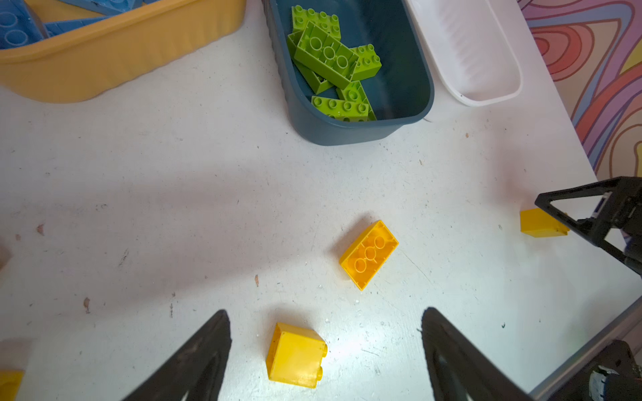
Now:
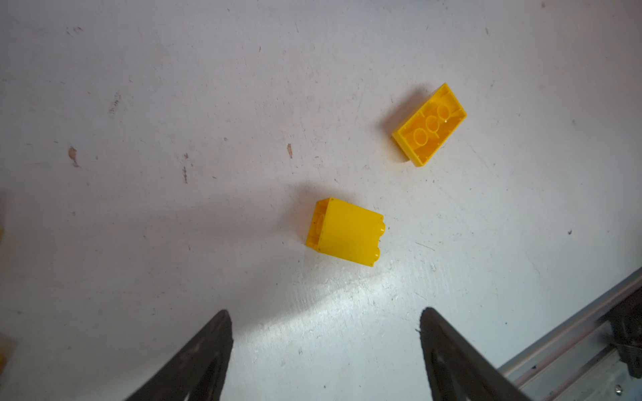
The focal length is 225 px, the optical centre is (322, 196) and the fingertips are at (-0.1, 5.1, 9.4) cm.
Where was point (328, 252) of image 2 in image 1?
[278, 380]
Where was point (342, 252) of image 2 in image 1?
[290, 377]
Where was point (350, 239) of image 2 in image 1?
[297, 366]
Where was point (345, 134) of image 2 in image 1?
[303, 260]
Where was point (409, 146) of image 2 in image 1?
[351, 273]
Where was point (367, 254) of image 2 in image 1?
[311, 376]
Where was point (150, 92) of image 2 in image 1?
[151, 246]
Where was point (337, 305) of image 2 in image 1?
out of view
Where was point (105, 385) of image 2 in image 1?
out of view
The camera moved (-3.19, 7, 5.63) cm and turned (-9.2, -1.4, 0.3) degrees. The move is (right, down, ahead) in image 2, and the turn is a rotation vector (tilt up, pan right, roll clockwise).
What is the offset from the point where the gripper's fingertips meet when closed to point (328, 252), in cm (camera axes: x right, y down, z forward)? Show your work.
Match in image 1: (278, 380)
Lens distortion: small, but non-square pixels can throw off triangulation
Depth by eye ≈ 13.3 cm
Right of the camera ≈ 0.3 cm
Down from the camera ≈ 3.1 cm
From the fingertips = (right, down, depth) - fingertips = (0.3, 3.1, 13.3) - (-0.1, 5.1, 9.4) = (0.4, -2.0, 3.9) cm
Is that point where the fingertips would close? no
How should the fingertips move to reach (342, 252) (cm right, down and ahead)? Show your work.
Match in image 1: (290, 377)
Lens distortion: small, but non-square pixels can throw off triangulation
Depth by eye ≈ 13.5 cm
Right of the camera ≈ 1.2 cm
Down from the camera ≈ 3.1 cm
From the fingertips = (right, down, depth) - fingertips = (1.2, 3.1, 13.5) - (-0.1, 5.1, 9.4) = (1.3, -2.0, 4.1) cm
Is that point where the fingertips would close? no
